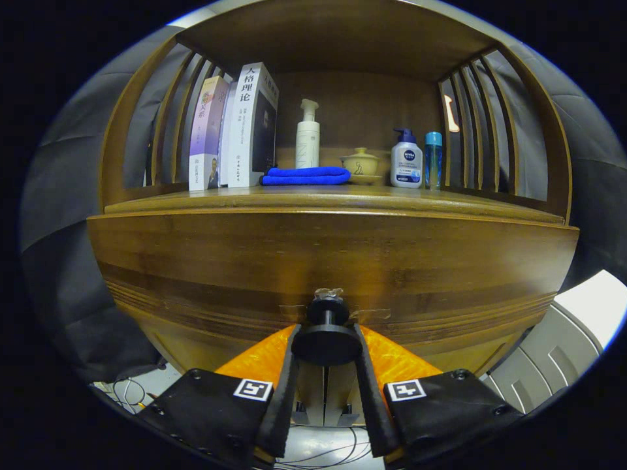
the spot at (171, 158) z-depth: 287mm
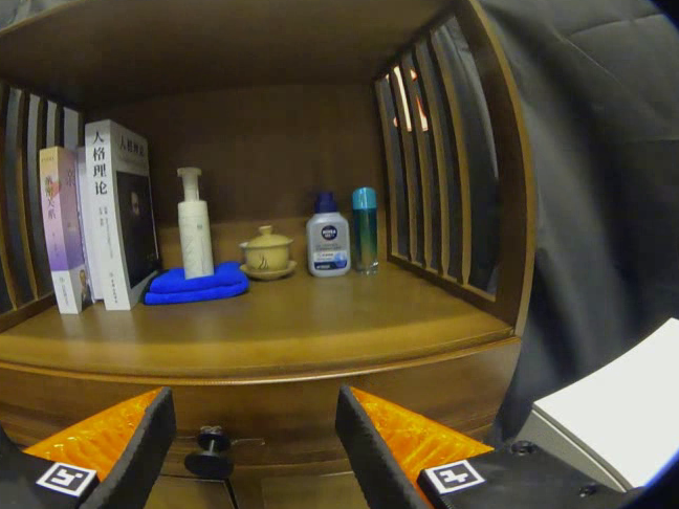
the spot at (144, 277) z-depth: 422mm
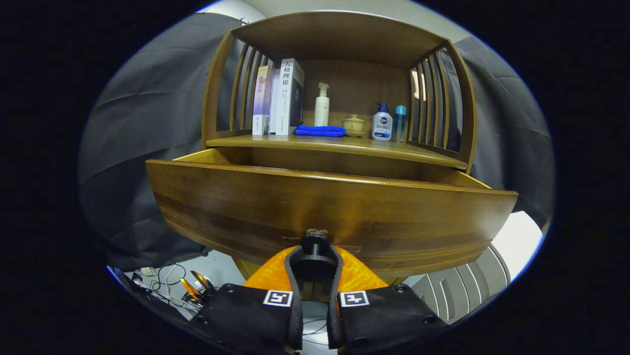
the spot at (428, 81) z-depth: 326mm
